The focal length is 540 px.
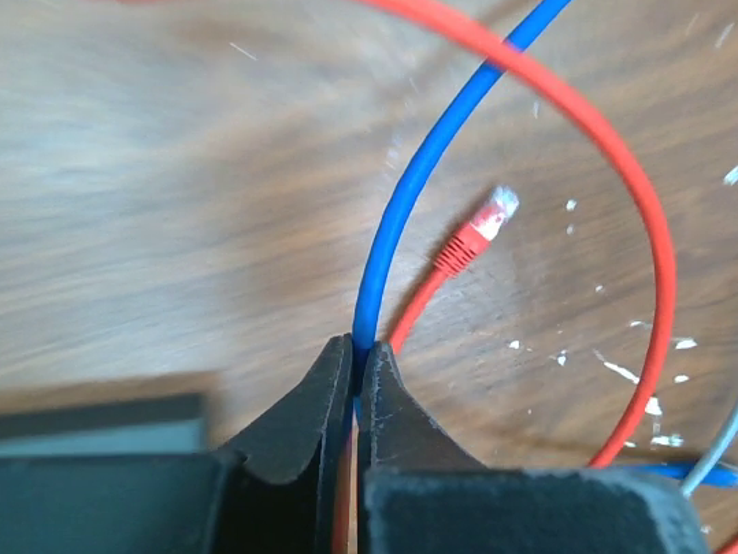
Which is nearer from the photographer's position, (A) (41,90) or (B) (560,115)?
(A) (41,90)

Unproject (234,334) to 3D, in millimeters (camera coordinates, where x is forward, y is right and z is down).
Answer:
(227, -56, 24)

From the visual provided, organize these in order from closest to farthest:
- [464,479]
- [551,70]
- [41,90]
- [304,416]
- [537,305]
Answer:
1. [464,479]
2. [304,416]
3. [41,90]
4. [551,70]
5. [537,305]

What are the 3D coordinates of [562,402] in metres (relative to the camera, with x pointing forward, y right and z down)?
(0.257, 0.094, 0.061)

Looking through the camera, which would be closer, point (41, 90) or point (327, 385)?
point (327, 385)

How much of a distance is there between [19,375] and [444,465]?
0.209m

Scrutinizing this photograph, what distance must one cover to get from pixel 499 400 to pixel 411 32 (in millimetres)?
167

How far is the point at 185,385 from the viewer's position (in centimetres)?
23.0

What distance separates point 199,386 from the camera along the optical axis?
0.231 m

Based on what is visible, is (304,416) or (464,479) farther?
(304,416)

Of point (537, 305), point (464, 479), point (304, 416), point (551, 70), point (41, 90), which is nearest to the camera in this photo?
point (464, 479)

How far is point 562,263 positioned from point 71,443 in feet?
0.698

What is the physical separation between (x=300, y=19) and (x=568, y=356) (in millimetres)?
188

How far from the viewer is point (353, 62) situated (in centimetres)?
20.6

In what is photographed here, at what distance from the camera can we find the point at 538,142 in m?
0.223

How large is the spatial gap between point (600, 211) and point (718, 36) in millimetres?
90

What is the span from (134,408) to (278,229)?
0.307 feet

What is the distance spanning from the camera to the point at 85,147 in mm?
202

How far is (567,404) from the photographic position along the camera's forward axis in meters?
0.257

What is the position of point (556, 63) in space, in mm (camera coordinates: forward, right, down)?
(216, 78, -89)

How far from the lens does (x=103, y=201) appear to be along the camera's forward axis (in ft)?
0.681

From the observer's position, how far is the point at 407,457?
74 mm

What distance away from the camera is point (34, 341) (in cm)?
21.7
